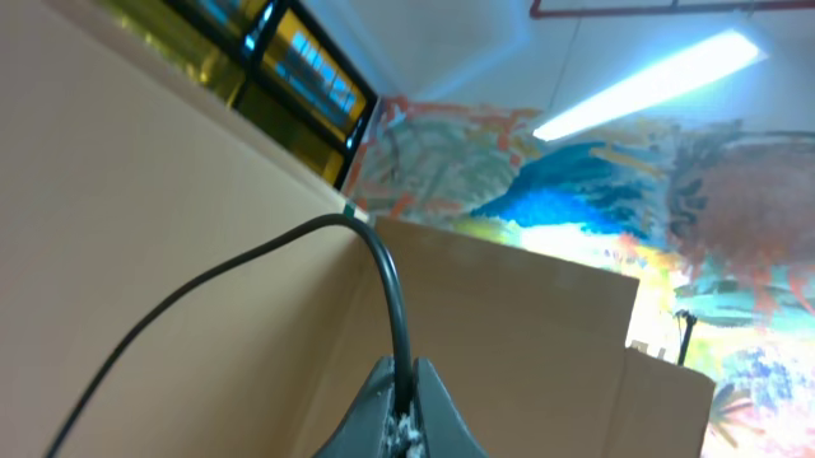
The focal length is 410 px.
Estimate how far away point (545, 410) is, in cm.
85.4
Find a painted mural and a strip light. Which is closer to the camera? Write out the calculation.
Painted mural: pixel (669, 201), depth ≈ 237.4 cm
Strip light: pixel (726, 52), depth ≈ 168.4 cm
Compare the depths: 168.4 < 237.4
Answer: strip light
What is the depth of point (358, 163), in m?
3.522
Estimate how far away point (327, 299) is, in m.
1.027
